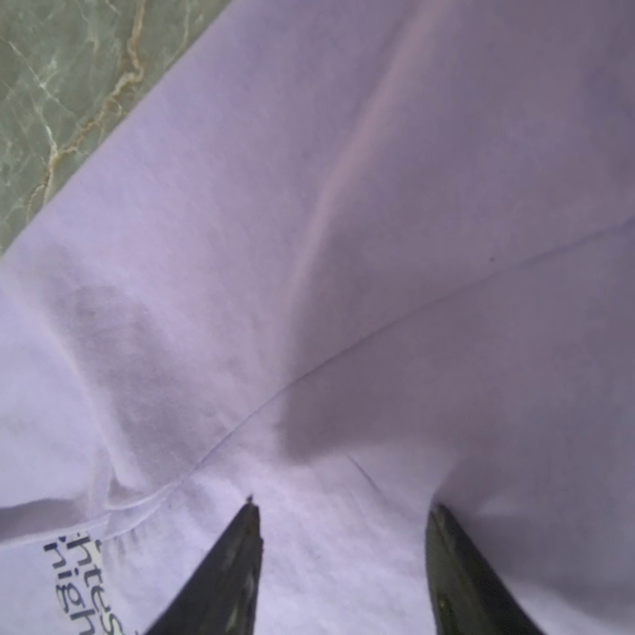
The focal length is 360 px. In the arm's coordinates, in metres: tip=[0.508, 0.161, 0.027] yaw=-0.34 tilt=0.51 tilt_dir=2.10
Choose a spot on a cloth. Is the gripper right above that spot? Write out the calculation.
Cloth: pixel (368, 289)
Spot straight below the gripper: (357, 492)
Gap right in the picture ≈ 0.004 m
Gap up in the picture ≈ 0.057 m
Picture right, in the arm's axes = (cos(yaw), sin(yaw)) = (cos(-0.34), sin(-0.34)) = (0.943, -0.333)
Picture up, in the arm's axes = (-sin(yaw), cos(yaw)) = (0.333, 0.943)
Move = gap right · picture right + gap up · picture up = 0.004 · (0.943, -0.333) + 0.057 · (0.333, 0.943) = (0.023, 0.052) m
Goal = tip + move = (0.508, 0.161) + (0.023, 0.052) = (0.531, 0.213) m
Length of the move = √(0.023² + 0.052²) = 0.057 m
Lined up (within 0.02 m)? 0.057 ≥ 0.02, so no
